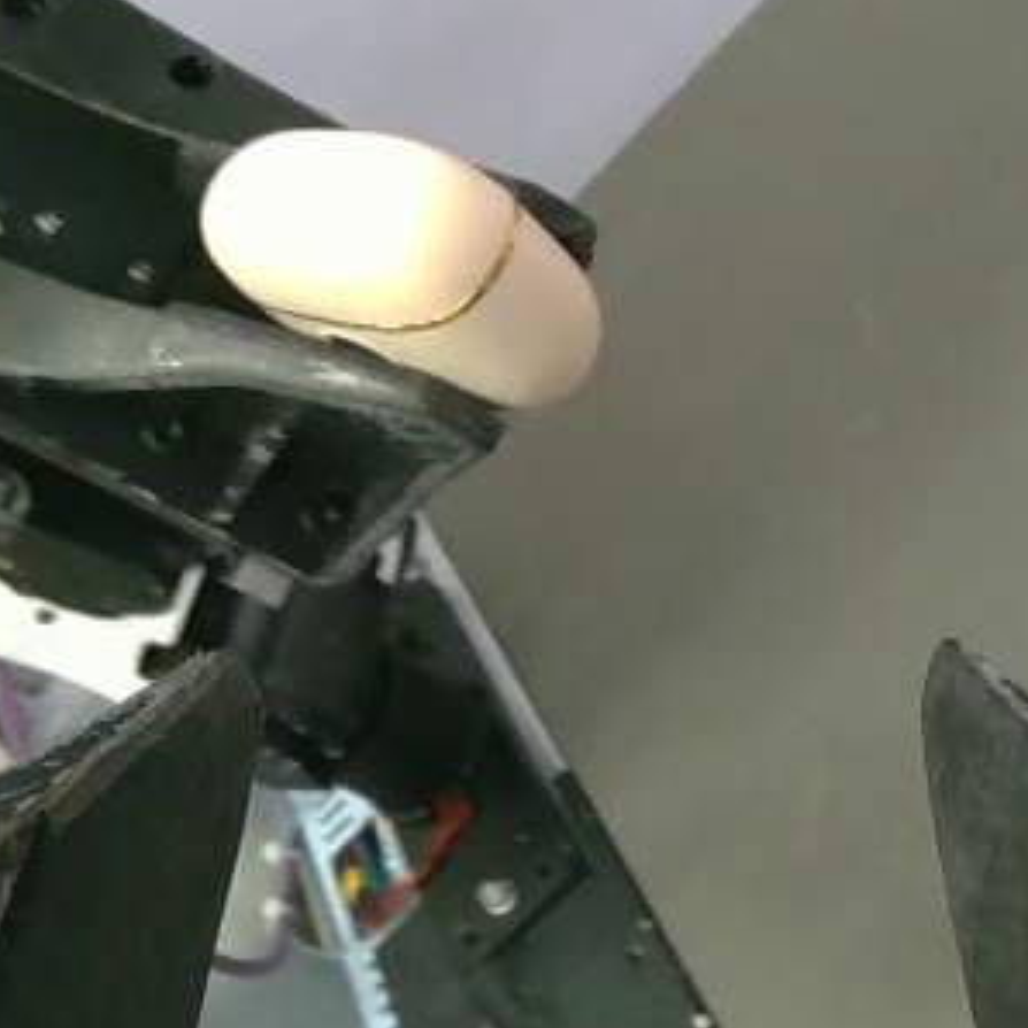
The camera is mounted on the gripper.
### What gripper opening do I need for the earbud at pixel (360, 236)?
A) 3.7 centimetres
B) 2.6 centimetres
B

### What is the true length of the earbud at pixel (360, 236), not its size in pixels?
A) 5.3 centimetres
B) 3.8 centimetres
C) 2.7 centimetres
A

